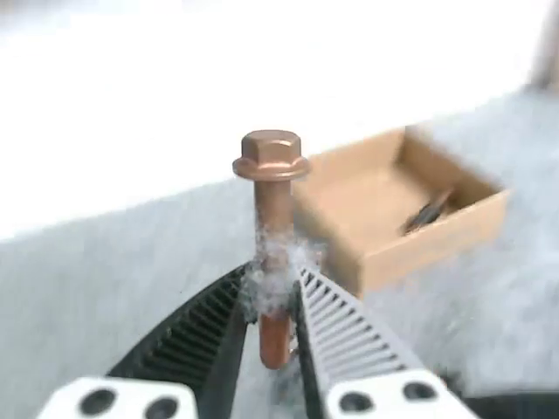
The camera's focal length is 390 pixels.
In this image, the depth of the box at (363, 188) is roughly 46.0 cm.
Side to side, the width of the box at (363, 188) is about 17.0 cm.
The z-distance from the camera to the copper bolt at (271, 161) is 11.1 cm.
